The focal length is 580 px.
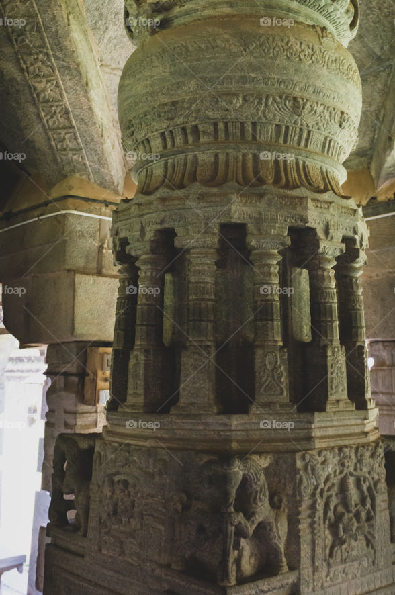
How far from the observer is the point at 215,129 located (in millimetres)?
2283

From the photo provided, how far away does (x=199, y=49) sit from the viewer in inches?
88.9

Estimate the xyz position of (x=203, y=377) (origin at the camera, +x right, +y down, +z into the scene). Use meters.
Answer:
(0.02, 0.29, 2.13)

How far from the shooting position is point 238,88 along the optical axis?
7.31 feet

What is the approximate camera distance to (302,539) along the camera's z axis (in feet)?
6.53

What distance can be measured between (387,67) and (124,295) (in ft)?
10.4

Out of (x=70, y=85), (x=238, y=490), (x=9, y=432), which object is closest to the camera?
(x=238, y=490)

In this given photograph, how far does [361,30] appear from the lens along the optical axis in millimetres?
4274

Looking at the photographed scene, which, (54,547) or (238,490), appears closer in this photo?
(238,490)

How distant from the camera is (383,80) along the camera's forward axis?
4427 millimetres

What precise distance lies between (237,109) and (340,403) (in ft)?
3.98

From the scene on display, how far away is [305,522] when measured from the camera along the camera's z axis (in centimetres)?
200

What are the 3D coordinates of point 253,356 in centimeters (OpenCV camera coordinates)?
(21, 21, 215)

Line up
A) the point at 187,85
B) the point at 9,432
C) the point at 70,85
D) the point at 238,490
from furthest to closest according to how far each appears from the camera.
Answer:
the point at 9,432, the point at 70,85, the point at 187,85, the point at 238,490

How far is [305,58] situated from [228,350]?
121cm

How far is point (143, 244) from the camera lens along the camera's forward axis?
2333mm

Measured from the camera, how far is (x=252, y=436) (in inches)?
81.5

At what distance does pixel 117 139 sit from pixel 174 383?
2.92 metres

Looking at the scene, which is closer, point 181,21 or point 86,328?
point 181,21

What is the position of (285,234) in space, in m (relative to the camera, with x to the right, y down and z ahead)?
(0.34, -0.24, 2.19)

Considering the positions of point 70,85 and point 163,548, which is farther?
point 70,85

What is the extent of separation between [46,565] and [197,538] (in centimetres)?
95

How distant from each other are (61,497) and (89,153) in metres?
2.72
